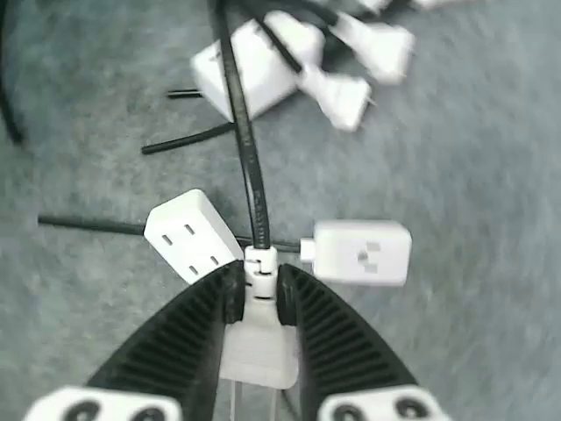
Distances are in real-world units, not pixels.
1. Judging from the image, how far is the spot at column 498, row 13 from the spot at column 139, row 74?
about 19.6 centimeters
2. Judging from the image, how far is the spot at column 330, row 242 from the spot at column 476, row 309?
about 12.5 centimeters
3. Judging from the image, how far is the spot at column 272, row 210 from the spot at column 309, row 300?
about 11.3 centimeters
